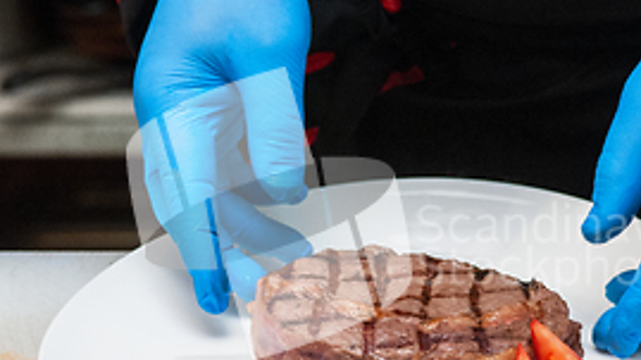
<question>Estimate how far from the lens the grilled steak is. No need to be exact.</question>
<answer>552 mm</answer>
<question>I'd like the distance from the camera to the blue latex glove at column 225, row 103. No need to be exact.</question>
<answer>579 mm</answer>
